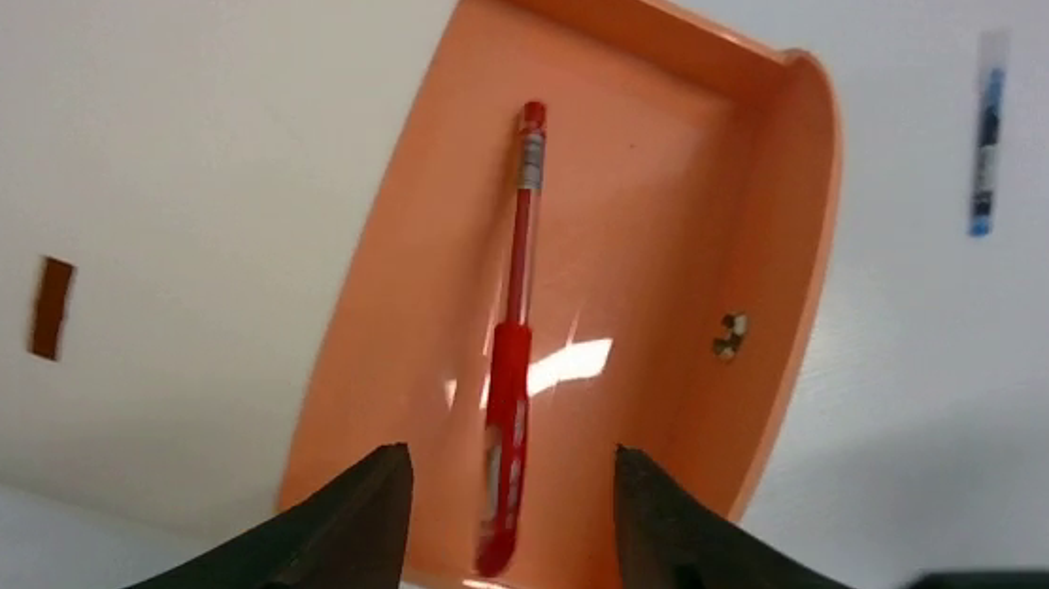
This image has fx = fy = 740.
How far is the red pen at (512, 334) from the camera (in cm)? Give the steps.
Physical span: about 15.0 cm
Edges: (496, 575), (528, 102)
Apparent span = sqrt((528 - 496)^2 + (575 - 102)^2) = 474 px
Distance from the camera = focal length * physical span / apparent span = 740 * 15.0 / 474 = 23.4 cm
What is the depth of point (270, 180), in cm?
15.3
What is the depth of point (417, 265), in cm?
22.7
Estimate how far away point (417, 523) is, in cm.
21.7
